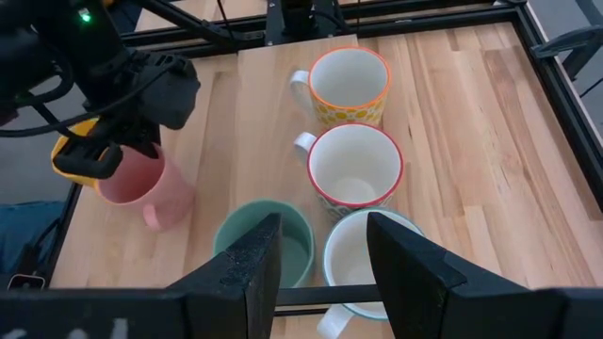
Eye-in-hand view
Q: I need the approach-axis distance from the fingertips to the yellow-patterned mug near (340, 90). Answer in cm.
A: 27.5 centimetres
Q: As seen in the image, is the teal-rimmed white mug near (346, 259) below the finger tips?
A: yes
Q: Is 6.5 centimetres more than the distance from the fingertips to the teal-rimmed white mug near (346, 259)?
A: no
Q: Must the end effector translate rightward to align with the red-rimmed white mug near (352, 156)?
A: yes
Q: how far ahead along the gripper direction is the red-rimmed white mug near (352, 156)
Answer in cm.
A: 21.6 centimetres
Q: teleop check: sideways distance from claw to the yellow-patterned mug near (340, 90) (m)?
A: 0.039 metres to the right
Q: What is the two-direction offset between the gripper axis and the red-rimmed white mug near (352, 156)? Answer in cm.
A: 4.8 centimetres to the right / 4.5 centimetres down
